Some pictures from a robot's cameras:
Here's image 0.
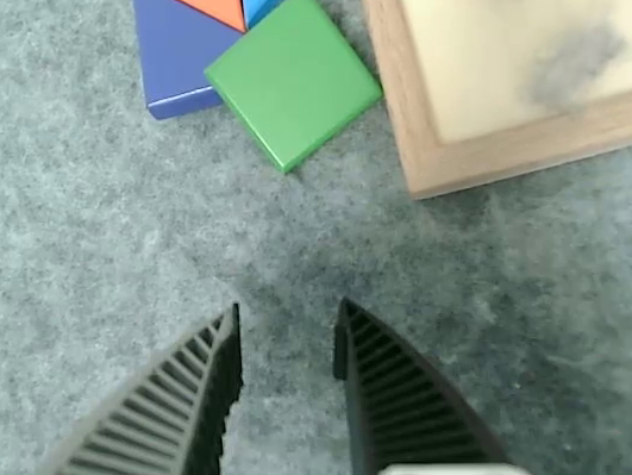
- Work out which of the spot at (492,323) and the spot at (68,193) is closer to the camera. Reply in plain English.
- Weighing the spot at (492,323) against the spot at (68,193) for camera distance, the nearer is the spot at (492,323).
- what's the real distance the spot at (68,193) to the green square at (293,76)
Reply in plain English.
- distance from the spot at (68,193) to the green square at (293,76) is roughly 3 inches
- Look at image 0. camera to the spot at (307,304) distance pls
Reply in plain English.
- The spot at (307,304) has a depth from the camera of 6 inches.
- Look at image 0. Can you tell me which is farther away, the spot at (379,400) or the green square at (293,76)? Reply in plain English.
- Of the spot at (379,400) and the green square at (293,76), the more remote from the camera is the green square at (293,76).
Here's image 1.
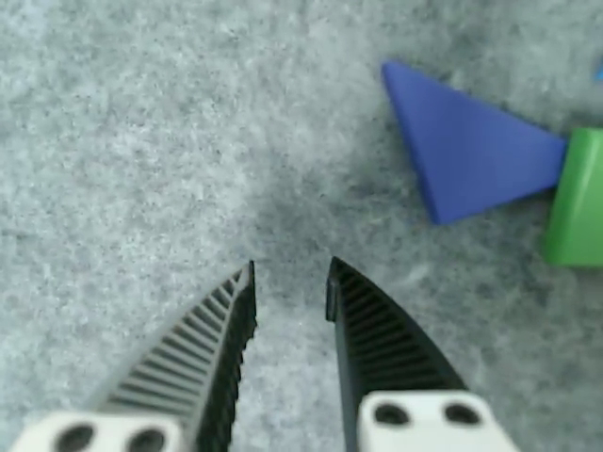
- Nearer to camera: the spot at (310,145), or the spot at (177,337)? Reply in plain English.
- In the depth comparison of the spot at (310,145) and the spot at (177,337), the closer one is the spot at (177,337).
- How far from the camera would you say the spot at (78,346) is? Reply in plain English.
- The distance between the lens and the spot at (78,346) is 5 inches.
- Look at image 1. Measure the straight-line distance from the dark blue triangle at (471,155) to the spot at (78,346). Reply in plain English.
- distance from the dark blue triangle at (471,155) to the spot at (78,346) is roughly 5 inches
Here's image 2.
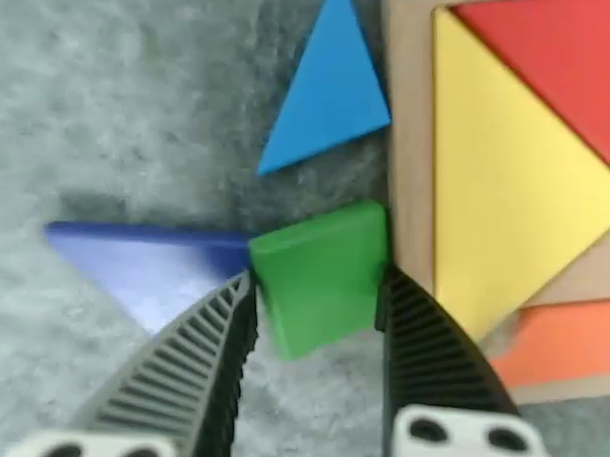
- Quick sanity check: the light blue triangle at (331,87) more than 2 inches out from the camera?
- Yes.
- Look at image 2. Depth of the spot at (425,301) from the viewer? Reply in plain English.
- Looking through the camera, the spot at (425,301) is about 4 inches away.
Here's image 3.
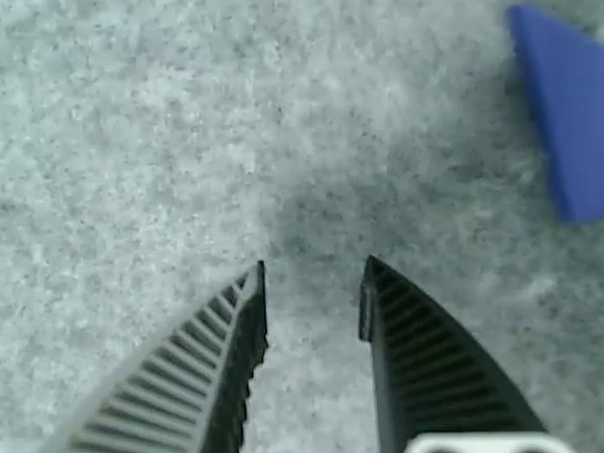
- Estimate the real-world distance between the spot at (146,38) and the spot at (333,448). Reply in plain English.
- Going straight from the spot at (146,38) to the spot at (333,448) covers 4 inches.
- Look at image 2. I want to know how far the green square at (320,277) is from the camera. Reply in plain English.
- The green square at (320,277) appears at a camera distance of 4 inches.
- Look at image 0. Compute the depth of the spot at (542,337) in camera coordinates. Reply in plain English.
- The estimated depth of the spot at (542,337) from the camera is 5 inches.
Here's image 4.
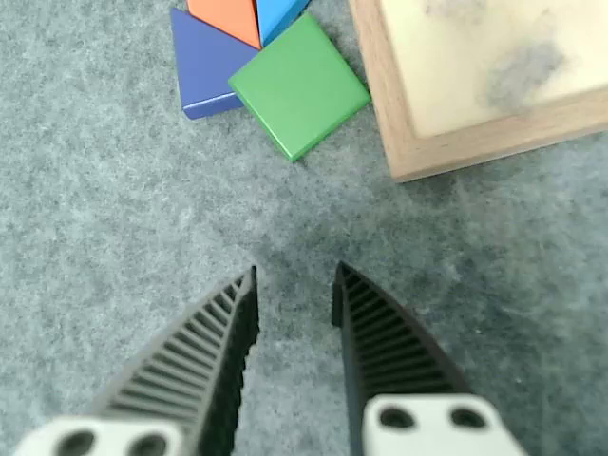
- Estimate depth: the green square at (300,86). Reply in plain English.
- The camera sees the green square at (300,86) at a depth of 6 inches.
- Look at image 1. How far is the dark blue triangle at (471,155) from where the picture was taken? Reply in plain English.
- The depth of the dark blue triangle at (471,155) is 4 inches.
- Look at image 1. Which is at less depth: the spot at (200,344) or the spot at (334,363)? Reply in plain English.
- Of the spot at (200,344) and the spot at (334,363), the one in front from the camera's view is the spot at (200,344).
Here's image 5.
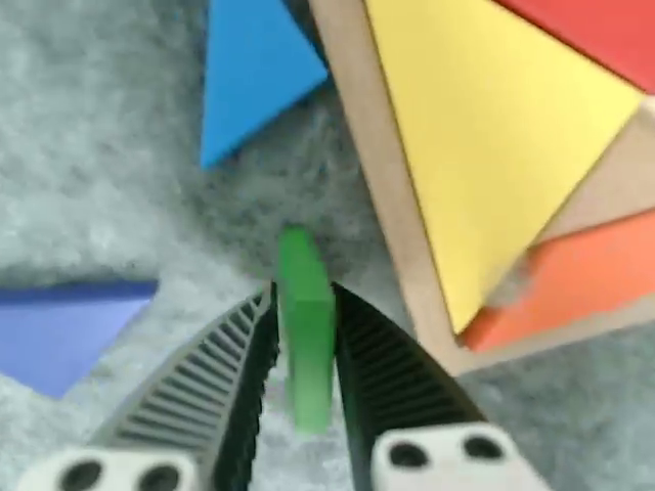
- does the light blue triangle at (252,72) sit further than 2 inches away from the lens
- Yes.
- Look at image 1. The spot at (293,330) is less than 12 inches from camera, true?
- Yes.
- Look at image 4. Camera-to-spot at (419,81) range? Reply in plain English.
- The camera sees the spot at (419,81) at a depth of 6 inches.
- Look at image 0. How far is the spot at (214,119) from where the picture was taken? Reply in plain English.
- The spot at (214,119) has a depth from the camera of 6 inches.
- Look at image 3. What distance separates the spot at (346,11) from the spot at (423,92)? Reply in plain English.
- distance from the spot at (346,11) to the spot at (423,92) is roughly 1 inch
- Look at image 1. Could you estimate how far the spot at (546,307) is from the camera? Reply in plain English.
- The scene depth at the spot at (546,307) is 5 inches.
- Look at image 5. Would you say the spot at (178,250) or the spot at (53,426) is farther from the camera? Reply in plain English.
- Of the spot at (178,250) and the spot at (53,426), the one sitting further away is the spot at (53,426).
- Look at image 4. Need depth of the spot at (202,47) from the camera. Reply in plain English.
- Looking through the camera, the spot at (202,47) is about 6 inches away.
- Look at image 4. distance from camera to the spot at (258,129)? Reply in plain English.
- Looking through the camera, the spot at (258,129) is about 6 inches away.
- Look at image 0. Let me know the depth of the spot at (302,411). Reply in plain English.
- Measured from the camera, the spot at (302,411) is 6 inches away.
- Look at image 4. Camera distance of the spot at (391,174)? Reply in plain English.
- The scene depth at the spot at (391,174) is 5 inches.
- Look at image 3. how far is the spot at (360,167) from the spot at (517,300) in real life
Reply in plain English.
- Going straight from the spot at (517,300) to the spot at (360,167) covers 2 inches.
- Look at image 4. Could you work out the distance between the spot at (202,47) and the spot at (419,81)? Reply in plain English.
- Measured point to point, the spot at (202,47) and the spot at (419,81) are 3 inches apart.
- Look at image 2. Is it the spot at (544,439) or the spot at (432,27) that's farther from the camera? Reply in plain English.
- Measured from the camera, the farther of the spot at (544,439) and the spot at (432,27) is the spot at (544,439).
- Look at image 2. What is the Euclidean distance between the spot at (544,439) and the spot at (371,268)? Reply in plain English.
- The distance of the spot at (544,439) from the spot at (371,268) is about 4 inches.
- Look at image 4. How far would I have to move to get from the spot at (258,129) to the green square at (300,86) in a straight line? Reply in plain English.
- A string stretched from the spot at (258,129) to the green square at (300,86) would measure 1 inch.
